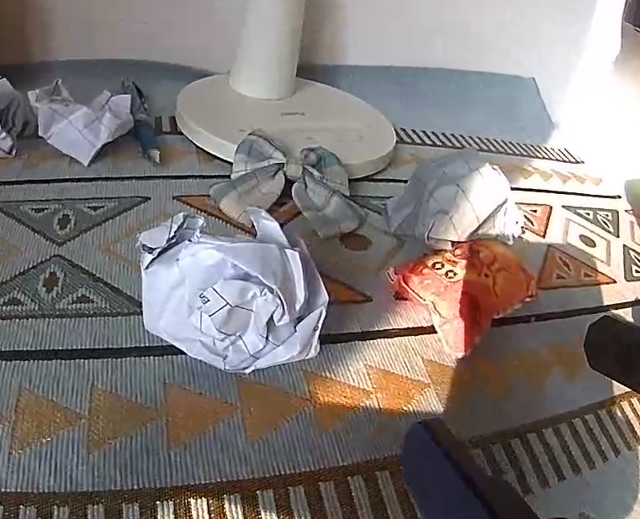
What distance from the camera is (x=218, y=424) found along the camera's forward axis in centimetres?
16.7

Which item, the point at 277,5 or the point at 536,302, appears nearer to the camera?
the point at 536,302

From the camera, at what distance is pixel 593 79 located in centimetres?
55.8

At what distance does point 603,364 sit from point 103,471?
0.167 meters

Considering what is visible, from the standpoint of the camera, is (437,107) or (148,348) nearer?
(148,348)

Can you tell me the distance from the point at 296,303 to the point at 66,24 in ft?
1.087

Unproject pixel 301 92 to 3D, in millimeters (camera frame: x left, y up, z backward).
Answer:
(10, 129, -390)

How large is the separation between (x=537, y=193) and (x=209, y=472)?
341 mm

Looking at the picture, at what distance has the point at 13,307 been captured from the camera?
0.592 feet

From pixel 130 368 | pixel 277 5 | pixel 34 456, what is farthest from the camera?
pixel 277 5

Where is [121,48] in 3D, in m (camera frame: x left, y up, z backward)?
(0.156, 0.178, -0.381)

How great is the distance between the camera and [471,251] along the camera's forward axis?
0.823 ft

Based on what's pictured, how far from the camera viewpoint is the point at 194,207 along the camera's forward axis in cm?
26.6

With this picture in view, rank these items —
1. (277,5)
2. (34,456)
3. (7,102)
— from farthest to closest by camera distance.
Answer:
(277,5)
(7,102)
(34,456)

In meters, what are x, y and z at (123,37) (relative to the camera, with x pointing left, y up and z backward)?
(0.153, 0.186, -0.376)

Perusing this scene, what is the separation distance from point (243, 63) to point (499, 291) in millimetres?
237

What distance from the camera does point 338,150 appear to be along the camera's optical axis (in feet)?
1.044

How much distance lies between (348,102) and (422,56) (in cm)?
13.7

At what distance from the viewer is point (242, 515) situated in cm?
14.3

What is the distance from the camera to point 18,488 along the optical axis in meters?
0.126

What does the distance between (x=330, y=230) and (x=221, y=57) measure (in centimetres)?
23.2

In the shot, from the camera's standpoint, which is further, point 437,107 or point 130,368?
point 437,107

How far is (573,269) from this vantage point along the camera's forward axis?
0.312 m
